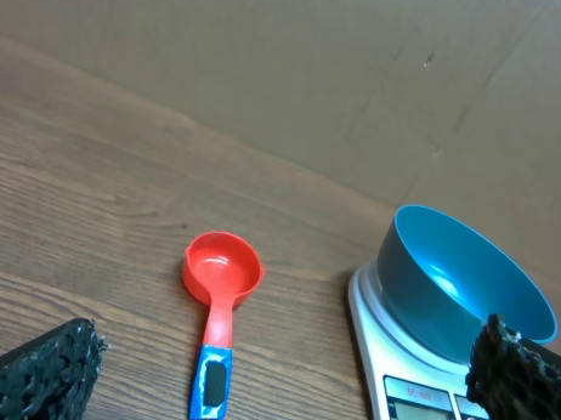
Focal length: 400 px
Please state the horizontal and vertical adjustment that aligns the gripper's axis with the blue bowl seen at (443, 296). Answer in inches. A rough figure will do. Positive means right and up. [5, -5]
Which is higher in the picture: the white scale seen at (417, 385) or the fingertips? The fingertips
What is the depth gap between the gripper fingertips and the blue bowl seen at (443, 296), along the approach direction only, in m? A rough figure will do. 0.17
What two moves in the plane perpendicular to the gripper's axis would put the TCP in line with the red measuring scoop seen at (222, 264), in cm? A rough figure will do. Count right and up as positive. [-6, -12]
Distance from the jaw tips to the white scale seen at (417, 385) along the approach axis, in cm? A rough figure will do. 15
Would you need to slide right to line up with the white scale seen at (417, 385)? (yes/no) Yes
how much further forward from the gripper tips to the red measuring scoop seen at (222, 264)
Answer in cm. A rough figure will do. 21
